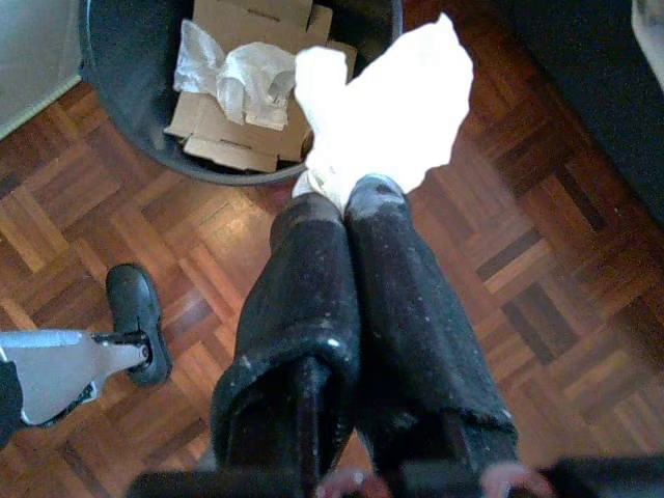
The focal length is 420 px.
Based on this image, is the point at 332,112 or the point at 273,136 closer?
the point at 332,112

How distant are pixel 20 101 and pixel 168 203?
0.818 feet

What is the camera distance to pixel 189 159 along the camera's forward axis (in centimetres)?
47.8

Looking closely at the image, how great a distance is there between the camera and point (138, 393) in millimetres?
668

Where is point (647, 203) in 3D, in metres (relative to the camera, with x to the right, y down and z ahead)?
(0.502, -0.061, 0.645)

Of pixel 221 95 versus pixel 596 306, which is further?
pixel 596 306

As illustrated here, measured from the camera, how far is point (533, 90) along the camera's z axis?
0.65 m

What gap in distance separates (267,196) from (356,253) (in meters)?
0.61

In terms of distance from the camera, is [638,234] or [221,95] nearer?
[221,95]

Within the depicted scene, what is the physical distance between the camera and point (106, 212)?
66.5 cm

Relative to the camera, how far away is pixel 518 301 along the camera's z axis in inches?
26.12

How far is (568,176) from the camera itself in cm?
65.3

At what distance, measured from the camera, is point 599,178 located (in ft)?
2.14

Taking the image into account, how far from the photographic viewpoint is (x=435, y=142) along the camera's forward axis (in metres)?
0.10

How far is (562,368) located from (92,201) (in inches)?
31.77

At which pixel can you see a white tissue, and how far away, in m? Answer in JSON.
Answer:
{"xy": [388, 104], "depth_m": 0.101}

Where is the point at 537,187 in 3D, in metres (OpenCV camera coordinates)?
(0.332, -0.089, 0.654)

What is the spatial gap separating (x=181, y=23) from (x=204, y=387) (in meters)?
0.52
